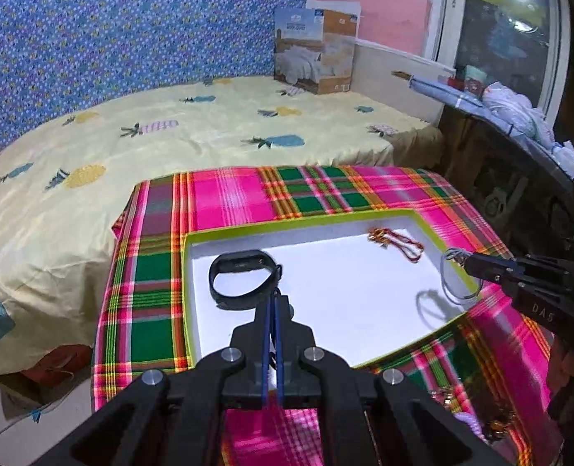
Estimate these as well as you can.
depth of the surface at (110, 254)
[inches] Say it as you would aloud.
thirteen inches
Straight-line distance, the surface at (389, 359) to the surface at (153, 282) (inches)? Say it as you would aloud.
nine inches
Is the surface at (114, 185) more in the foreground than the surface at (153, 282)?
no
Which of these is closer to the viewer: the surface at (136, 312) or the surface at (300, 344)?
the surface at (300, 344)
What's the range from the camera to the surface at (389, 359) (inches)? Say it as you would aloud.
seven inches
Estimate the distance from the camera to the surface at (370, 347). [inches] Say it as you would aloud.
eight inches
